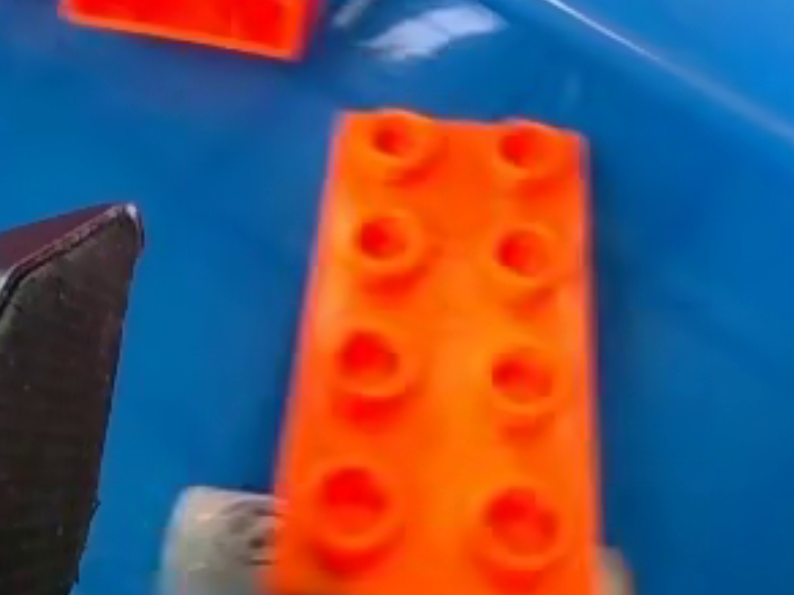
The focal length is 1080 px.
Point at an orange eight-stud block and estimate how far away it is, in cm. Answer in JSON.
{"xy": [430, 373], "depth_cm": 12.0}
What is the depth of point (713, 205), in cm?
14.7
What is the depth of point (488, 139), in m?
0.138
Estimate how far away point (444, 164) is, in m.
0.137
